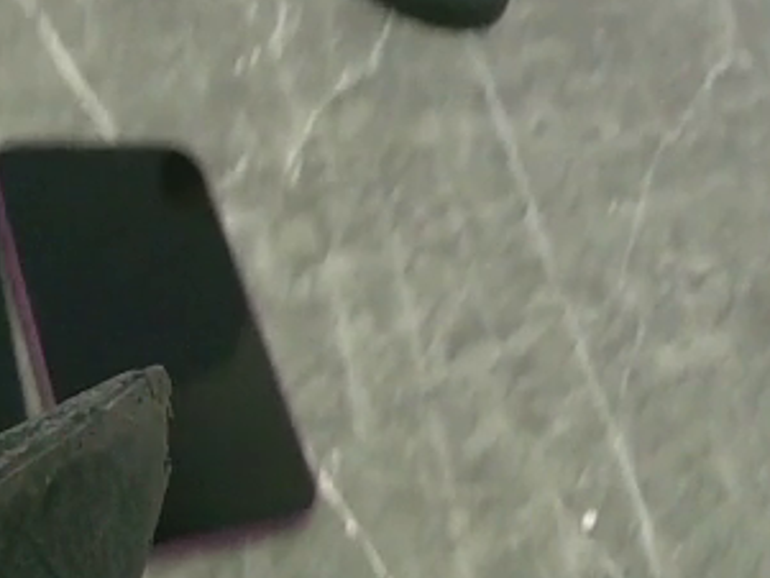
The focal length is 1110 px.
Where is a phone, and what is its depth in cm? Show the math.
Position in the image: (118, 257)
Opposite edges: (35, 374), (247, 298)
Span in the image = √((247 - 35)² + (374 - 298)²) = 225 px
True span ≈ 7.2 cm
Depth = focal length × true span / span in the image = 1110 × 7.2 / 225 = 35.5 cm
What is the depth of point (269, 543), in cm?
32.7
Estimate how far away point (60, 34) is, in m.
0.407
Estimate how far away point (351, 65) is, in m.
0.485
